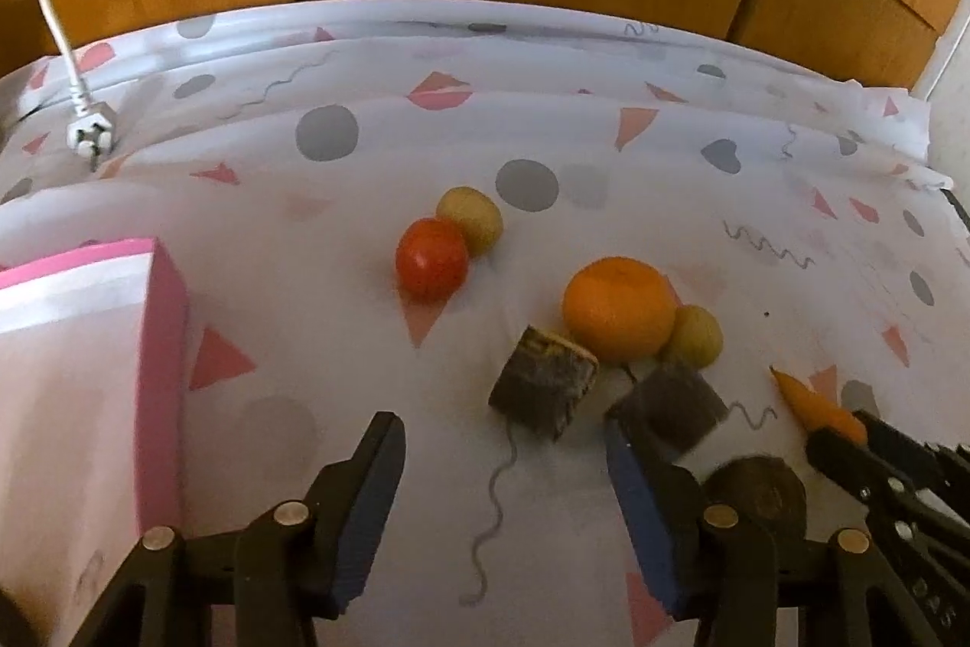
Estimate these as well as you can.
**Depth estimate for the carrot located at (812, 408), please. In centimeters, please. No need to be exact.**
16 cm.

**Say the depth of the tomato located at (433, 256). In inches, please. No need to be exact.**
6 in.

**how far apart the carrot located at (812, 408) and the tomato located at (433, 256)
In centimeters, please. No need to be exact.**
16 cm.

